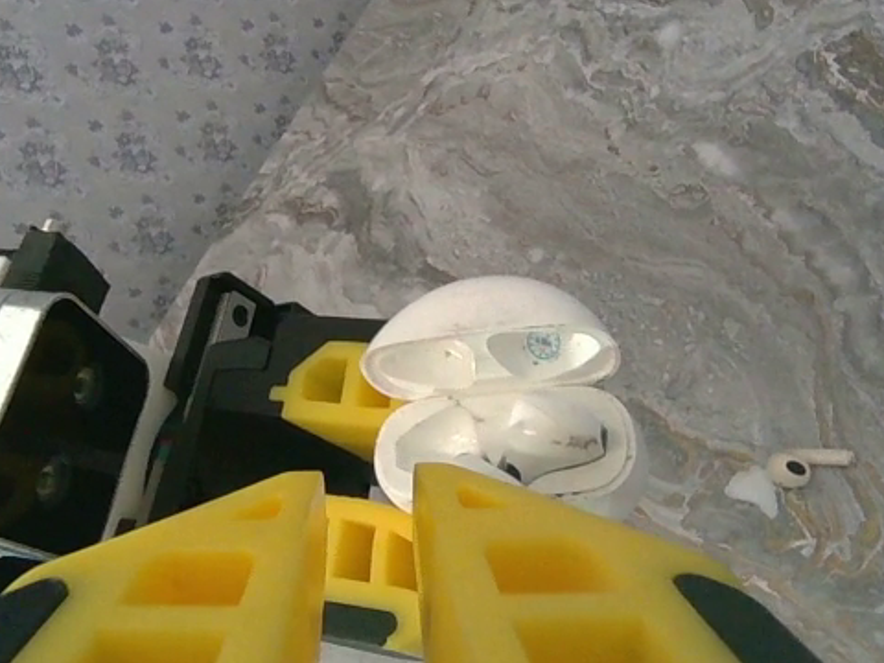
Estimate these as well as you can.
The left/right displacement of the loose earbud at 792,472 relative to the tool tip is 17.5 centimeters to the right.
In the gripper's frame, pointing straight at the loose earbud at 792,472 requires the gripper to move down.
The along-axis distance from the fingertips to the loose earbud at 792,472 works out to 15.0 centimeters.
